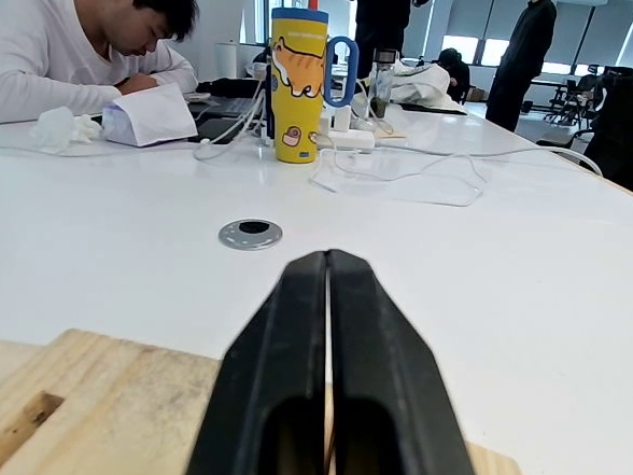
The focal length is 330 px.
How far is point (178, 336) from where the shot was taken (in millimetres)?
192

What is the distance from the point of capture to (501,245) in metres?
0.327

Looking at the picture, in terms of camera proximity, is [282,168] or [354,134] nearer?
[282,168]

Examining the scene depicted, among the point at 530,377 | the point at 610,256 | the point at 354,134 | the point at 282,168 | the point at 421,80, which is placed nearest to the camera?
the point at 530,377

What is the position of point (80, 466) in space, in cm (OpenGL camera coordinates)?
(-7.9, -7.7, -10.6)

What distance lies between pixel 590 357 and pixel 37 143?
71.2cm

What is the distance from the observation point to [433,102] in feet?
4.332

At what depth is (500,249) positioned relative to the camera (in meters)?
0.317

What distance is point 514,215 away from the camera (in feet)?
1.302

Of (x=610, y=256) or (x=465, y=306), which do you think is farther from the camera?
(x=610, y=256)

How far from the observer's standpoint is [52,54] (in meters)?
0.795

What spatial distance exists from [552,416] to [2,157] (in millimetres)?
673

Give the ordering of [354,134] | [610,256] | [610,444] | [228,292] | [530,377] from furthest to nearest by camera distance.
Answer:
[354,134]
[610,256]
[228,292]
[530,377]
[610,444]

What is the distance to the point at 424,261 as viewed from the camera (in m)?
0.289

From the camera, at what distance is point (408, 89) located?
1.346 metres

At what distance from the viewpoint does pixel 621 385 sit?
0.180 metres

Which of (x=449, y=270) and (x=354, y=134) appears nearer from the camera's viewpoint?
(x=449, y=270)

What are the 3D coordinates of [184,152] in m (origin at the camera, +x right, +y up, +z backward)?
(-0.222, 0.143, -0.556)

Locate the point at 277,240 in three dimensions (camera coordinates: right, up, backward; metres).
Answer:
(-0.036, -0.003, -0.299)

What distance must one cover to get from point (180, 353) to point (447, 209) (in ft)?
1.140

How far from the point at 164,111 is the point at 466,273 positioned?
553 millimetres

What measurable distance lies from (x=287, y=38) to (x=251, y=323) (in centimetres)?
48.4

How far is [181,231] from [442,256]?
24.4cm
